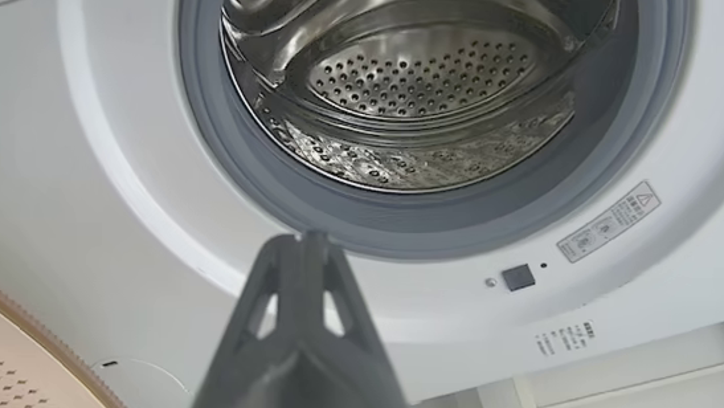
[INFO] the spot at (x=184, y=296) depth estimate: 22.1 inches
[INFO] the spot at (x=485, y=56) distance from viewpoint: 30.8 inches
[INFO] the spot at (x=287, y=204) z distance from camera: 20.6 inches
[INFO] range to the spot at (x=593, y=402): 72.7 inches
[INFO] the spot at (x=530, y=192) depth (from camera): 20.3 inches
